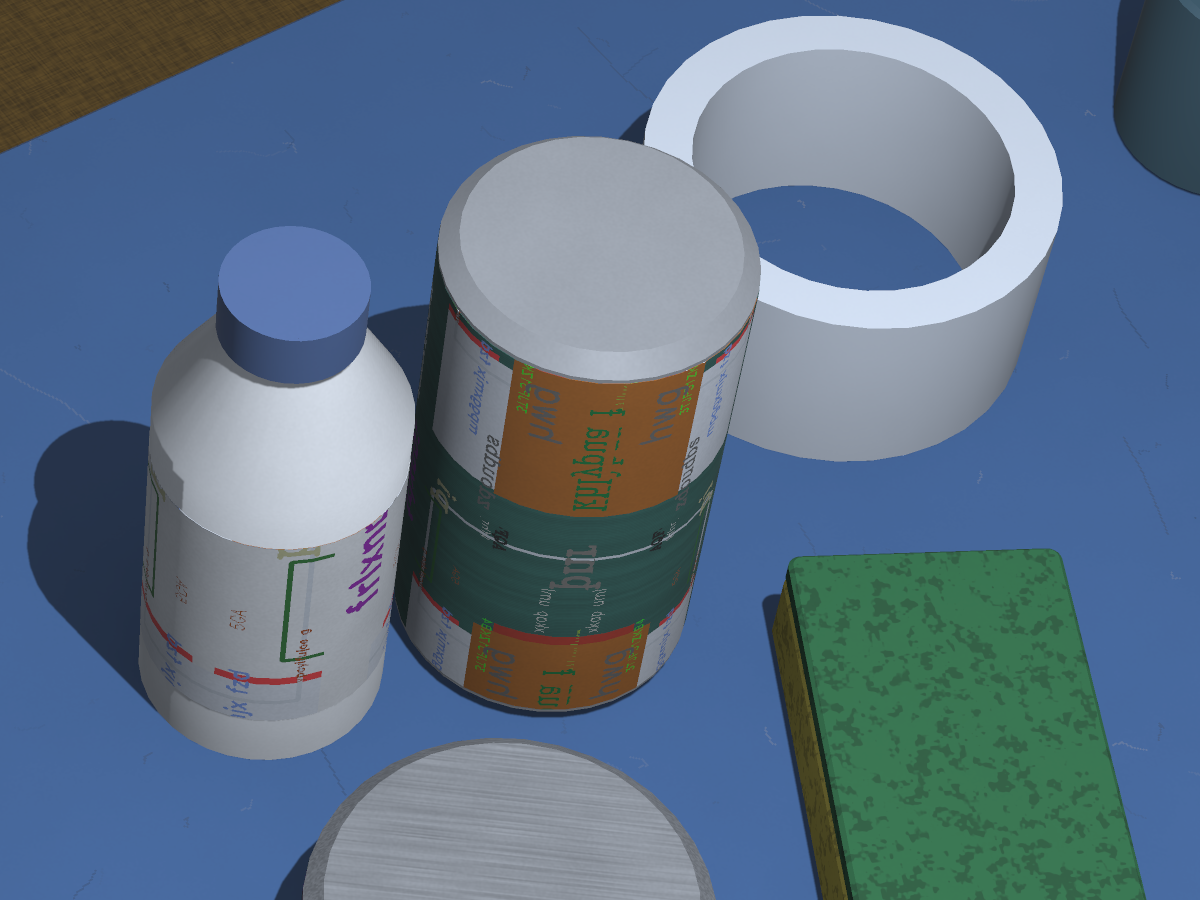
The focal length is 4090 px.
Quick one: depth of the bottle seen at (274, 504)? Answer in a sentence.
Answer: The depth is 32.1 in.
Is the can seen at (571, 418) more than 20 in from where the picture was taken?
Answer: yes
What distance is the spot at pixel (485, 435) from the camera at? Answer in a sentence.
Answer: It's about 32.8 in away.
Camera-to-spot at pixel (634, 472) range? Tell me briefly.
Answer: Somewhere near 32.8 in.
